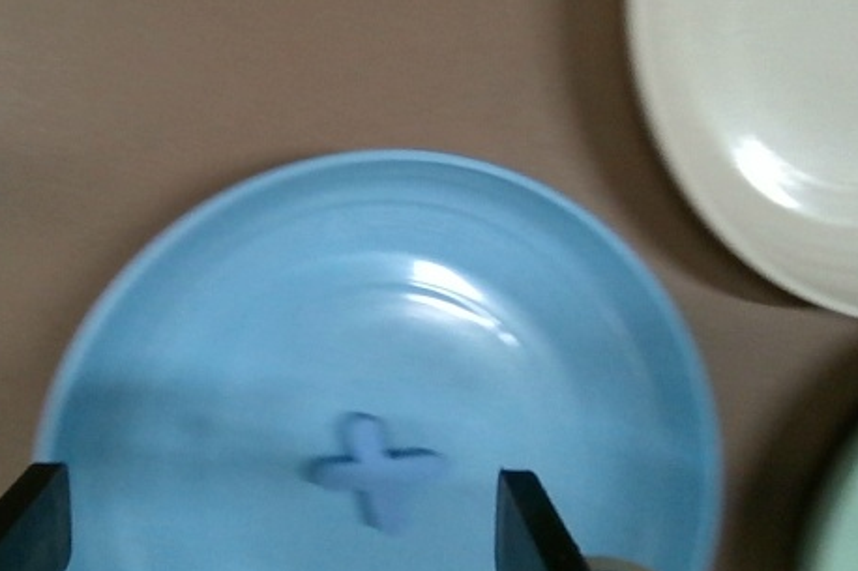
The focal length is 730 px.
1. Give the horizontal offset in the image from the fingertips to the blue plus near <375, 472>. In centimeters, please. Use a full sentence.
The horizontal offset in the image from the tool tip to the blue plus near <375, 472> is 2.4 cm to the right.
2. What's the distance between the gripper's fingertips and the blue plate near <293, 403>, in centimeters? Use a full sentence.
The distance separating the blue plate near <293, 403> from the fingertips is 5.8 cm.
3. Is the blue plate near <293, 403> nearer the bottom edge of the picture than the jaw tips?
No.
